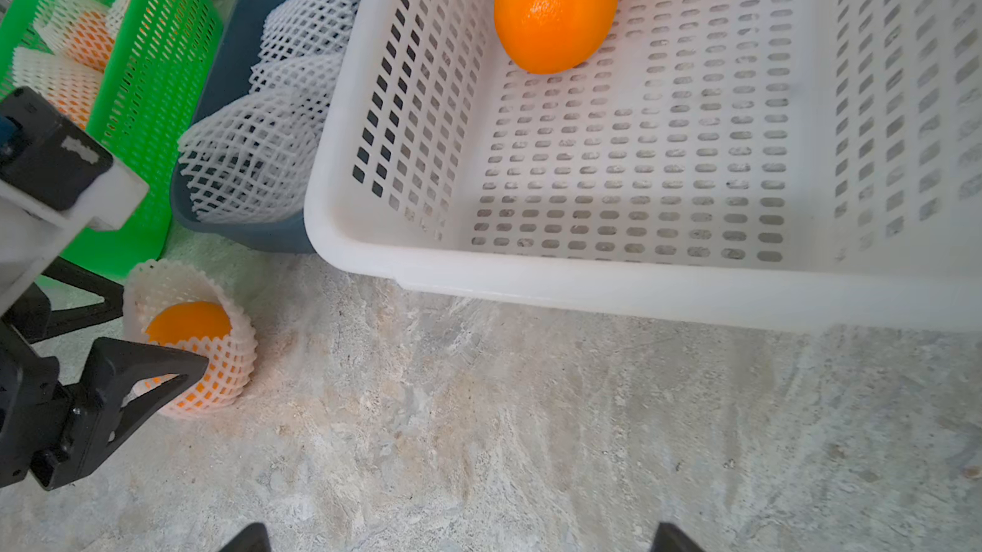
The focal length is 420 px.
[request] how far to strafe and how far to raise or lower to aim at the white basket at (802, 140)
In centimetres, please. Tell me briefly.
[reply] Jog 18.4cm to the right and 6.1cm up.
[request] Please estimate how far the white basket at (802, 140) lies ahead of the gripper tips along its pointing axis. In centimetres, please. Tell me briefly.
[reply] 17.5cm in the pointing direction.
